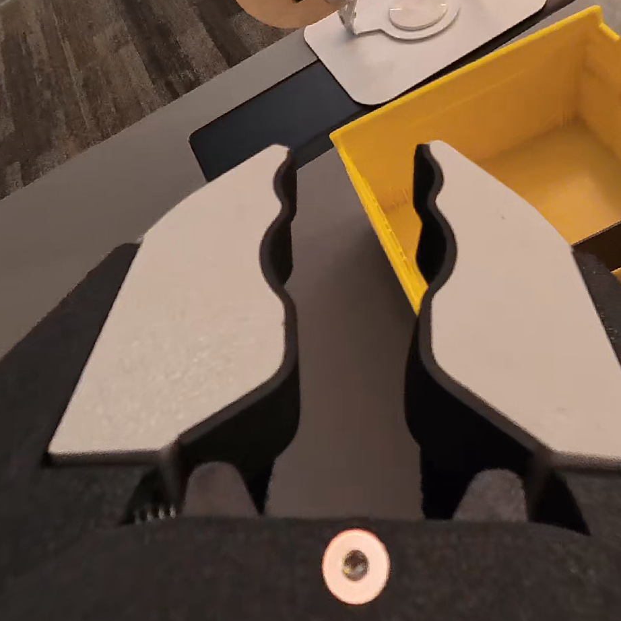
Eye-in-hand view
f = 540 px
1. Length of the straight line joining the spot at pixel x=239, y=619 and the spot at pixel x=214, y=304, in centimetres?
4.2
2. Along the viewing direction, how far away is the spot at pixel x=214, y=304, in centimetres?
8.5
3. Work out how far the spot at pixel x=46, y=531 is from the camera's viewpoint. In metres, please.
0.064
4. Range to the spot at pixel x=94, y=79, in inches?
73.6
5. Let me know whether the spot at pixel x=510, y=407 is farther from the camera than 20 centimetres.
no
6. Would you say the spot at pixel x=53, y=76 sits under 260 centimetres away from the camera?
yes
